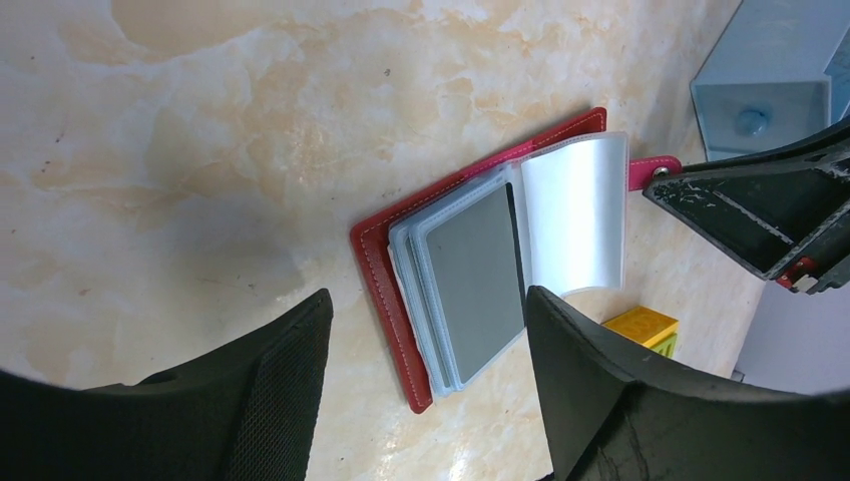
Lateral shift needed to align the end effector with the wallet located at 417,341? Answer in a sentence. Centering the tool tip on the wallet located at 417,341 calls for a sideways translation of 0.6 centimeters left.
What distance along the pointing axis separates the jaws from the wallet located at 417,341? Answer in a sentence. The fingertips would come level with the wallet located at 417,341 after a forward move of 0.8 centimeters.
